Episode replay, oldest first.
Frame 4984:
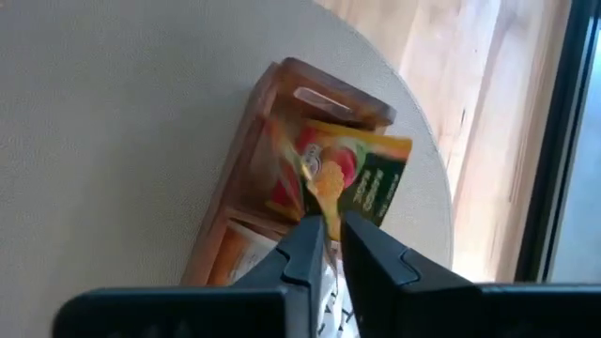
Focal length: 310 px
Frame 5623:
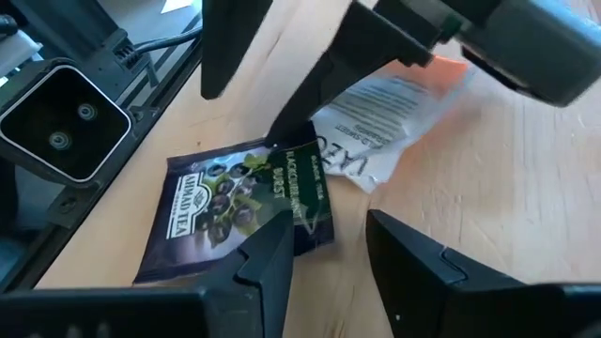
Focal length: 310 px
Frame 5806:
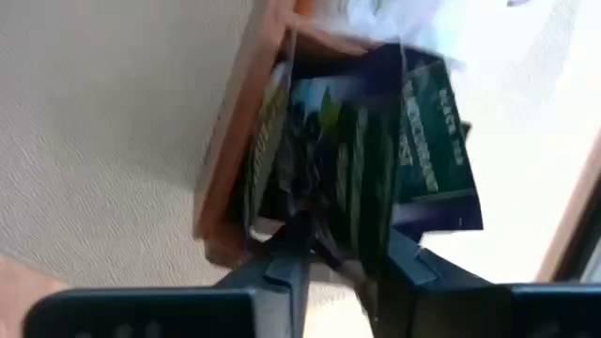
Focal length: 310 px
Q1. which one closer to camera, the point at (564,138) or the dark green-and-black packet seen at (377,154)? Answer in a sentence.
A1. Looking at the point at (564,138) and the dark green-and-black packet seen at (377,154), what sits nearer the lens is the dark green-and-black packet seen at (377,154).

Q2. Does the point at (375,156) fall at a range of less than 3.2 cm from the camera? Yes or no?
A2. no

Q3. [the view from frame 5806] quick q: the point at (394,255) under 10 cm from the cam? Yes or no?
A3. yes

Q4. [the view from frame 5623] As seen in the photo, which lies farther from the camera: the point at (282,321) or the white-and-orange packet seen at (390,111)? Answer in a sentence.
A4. Between the point at (282,321) and the white-and-orange packet seen at (390,111), the object deeper in the scene is the white-and-orange packet seen at (390,111).

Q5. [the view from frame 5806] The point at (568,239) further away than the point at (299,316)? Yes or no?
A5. yes

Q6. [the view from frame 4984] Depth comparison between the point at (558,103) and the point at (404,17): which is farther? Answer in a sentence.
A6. As for the point at (558,103) and the point at (404,17), the farther away is the point at (558,103).

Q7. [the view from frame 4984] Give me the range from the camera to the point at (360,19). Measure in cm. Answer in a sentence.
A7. The distance between the camera and the point at (360,19) comes out to 23.6 cm.

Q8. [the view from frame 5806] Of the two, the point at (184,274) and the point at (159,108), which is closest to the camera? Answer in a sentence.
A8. The point at (184,274) and the point at (159,108) differ in depth, and the closer of them is the point at (159,108).

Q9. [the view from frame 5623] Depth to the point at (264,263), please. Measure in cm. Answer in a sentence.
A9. From where the picture was taken, the point at (264,263) is about 6.6 cm away.

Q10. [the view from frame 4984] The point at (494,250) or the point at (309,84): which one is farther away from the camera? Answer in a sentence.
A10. Between the point at (494,250) and the point at (309,84), the one lying at greater depth is the point at (494,250).

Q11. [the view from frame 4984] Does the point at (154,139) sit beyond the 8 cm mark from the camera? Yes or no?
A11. yes

